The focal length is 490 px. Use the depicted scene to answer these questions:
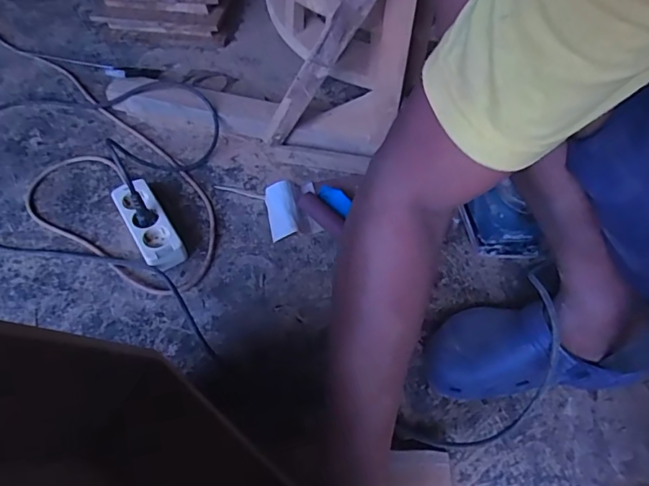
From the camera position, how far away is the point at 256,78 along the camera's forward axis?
926 mm

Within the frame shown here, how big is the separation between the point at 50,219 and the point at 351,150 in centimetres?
47.9

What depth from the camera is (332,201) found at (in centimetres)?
74.4

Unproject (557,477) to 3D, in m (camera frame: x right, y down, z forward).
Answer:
(0.260, 0.262, 0.549)

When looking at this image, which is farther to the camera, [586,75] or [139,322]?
[139,322]

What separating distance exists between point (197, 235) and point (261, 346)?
0.678 feet

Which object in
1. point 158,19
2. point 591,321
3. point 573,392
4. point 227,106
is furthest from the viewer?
point 158,19

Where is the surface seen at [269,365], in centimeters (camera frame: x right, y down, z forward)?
(-7.0, 15.5, 61.3)

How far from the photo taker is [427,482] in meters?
0.528

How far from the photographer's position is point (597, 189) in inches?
15.55

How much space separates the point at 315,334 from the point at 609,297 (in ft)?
1.107

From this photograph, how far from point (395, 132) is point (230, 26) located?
0.760 metres

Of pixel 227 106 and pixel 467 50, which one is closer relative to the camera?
pixel 467 50

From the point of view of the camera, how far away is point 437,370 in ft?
1.848

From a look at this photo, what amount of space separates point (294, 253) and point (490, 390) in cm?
31.5

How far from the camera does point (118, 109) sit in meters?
0.862

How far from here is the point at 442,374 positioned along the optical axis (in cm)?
56.2

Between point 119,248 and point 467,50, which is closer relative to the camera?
point 467,50

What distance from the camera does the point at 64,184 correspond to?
77.6 cm

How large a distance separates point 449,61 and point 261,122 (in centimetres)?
54.2

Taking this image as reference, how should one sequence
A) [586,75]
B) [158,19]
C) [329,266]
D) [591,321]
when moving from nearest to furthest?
[586,75], [591,321], [329,266], [158,19]

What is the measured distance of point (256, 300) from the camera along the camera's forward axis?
2.183ft

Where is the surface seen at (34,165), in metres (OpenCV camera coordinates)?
(-0.485, -0.129, 0.797)
